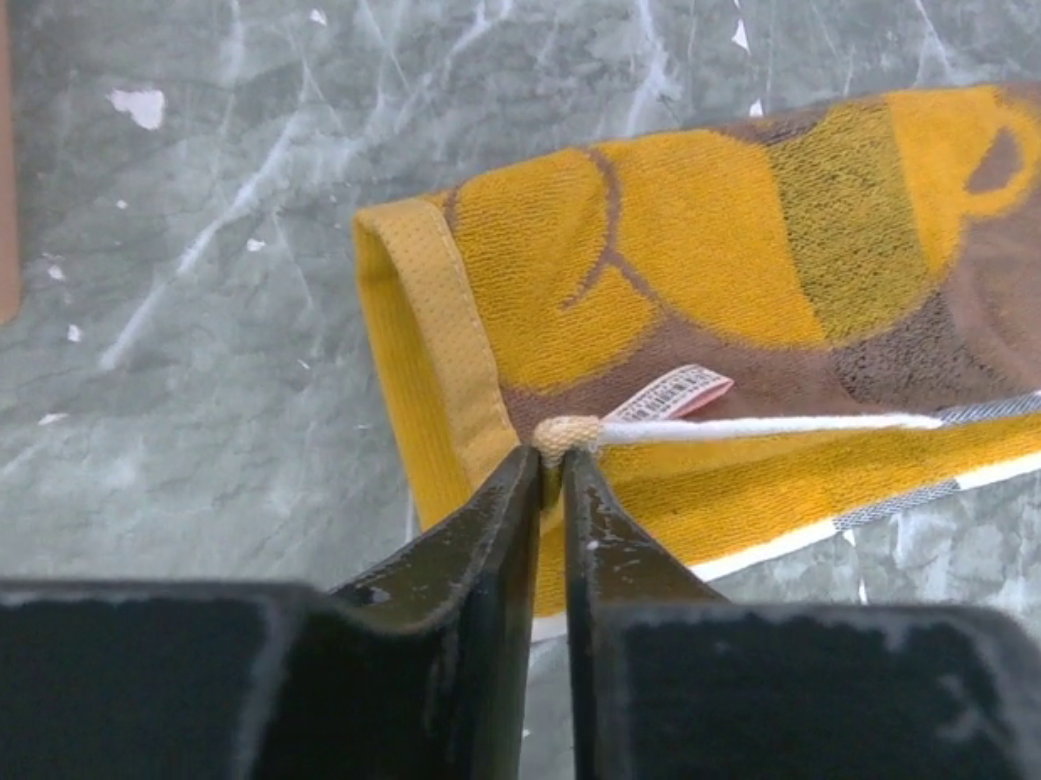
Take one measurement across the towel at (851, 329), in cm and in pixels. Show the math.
Real size ~ 12.6 cm
Edges: (814, 109), (884, 516)
Apparent size = sqrt((884 - 814)**2 + (516 - 109)**2) = 413 px
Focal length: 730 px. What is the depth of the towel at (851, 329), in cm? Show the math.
Depth = focal length * real size / apparent size = 730 * 12.6 / 413 = 22.3 cm
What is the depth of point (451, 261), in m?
0.178
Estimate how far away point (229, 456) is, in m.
0.178
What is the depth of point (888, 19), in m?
0.259
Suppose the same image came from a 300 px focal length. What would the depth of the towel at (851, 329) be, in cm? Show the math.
Depth = focal length * real size / apparent size = 300 * 12.6 / 413 = 9.2 cm
